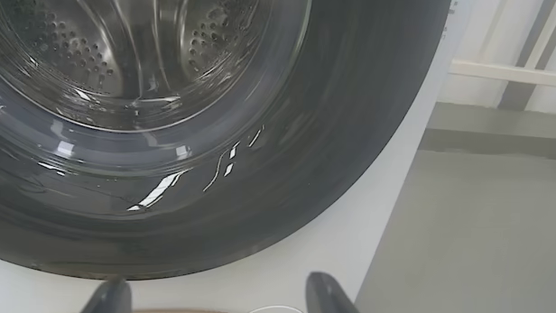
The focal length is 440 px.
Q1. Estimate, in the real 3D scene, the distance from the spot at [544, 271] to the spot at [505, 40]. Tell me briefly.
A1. Around 741 mm.

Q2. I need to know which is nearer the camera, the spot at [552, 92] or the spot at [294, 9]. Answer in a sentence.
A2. It looks like the spot at [294, 9] is nearer.

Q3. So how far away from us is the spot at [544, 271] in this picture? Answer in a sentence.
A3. Its depth is about 910 mm.

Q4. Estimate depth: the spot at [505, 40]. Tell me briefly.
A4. Depth: 1380 mm.

